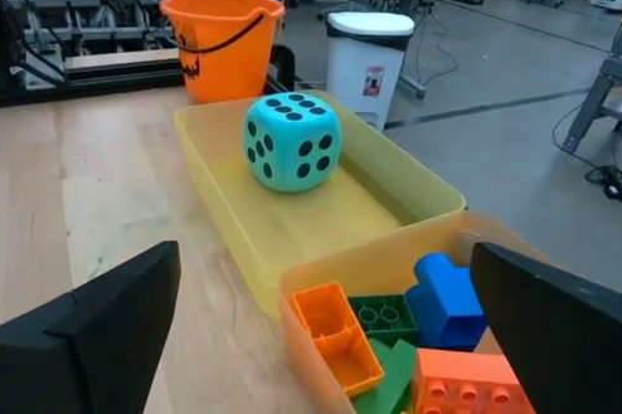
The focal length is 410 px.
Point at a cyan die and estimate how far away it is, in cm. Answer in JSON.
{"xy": [292, 128], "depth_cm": 39.2}
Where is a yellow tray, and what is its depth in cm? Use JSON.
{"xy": [382, 194], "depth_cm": 42.6}
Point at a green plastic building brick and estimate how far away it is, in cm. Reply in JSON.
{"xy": [384, 315], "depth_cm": 29.8}
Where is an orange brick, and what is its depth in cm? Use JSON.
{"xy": [466, 381], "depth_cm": 21.1}
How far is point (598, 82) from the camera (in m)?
2.15
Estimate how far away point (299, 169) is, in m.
0.41
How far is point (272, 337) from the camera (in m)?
0.30
